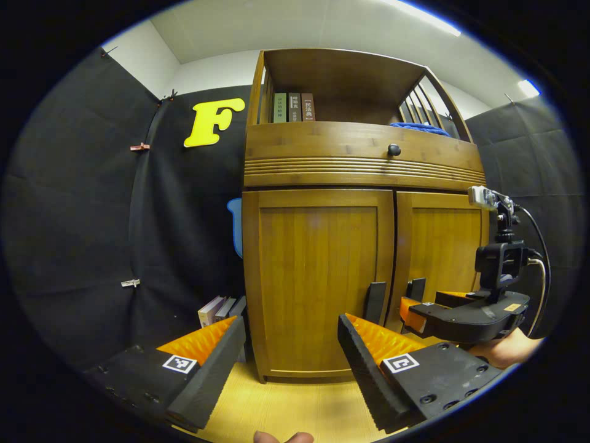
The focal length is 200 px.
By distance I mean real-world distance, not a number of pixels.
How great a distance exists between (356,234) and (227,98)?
101.6 cm

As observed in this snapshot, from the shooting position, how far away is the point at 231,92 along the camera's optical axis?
817mm

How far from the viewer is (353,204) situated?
0.342 m

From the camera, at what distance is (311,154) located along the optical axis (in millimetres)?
350

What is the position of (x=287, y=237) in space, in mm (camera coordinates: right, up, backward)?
(-14, -32, -351)

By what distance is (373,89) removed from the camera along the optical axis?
0.609 metres

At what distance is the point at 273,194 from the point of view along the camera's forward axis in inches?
13.69

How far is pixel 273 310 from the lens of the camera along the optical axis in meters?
0.353

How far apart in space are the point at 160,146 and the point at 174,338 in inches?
45.85

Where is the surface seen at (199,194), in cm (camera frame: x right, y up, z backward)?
(-41.7, 13.8, -78.2)

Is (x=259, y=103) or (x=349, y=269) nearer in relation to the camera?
(x=349, y=269)

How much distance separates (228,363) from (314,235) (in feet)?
0.922

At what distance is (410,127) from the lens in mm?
402

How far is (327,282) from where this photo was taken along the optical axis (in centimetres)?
34.9

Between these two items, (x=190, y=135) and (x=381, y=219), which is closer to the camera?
(x=381, y=219)

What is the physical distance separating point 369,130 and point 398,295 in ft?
1.262

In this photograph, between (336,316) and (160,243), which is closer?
(336,316)
